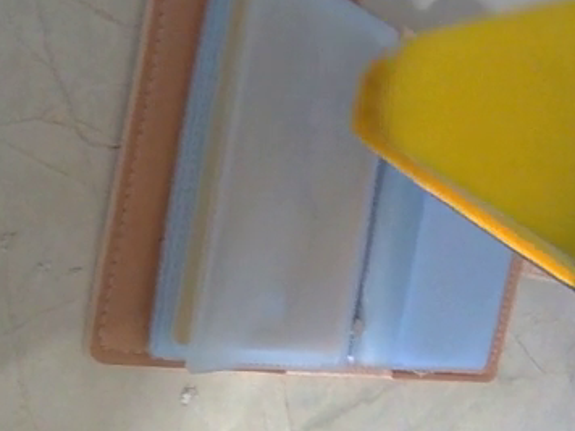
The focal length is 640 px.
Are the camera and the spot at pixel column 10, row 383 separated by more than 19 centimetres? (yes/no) no
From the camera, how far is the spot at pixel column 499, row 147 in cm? 8.6 centimetres
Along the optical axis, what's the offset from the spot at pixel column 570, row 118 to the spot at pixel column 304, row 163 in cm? 8.6 centimetres
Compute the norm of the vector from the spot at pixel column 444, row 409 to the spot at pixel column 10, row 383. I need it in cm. 15.6 centimetres
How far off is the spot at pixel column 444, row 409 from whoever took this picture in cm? 22.8 centimetres
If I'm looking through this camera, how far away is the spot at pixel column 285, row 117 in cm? 16.1 centimetres
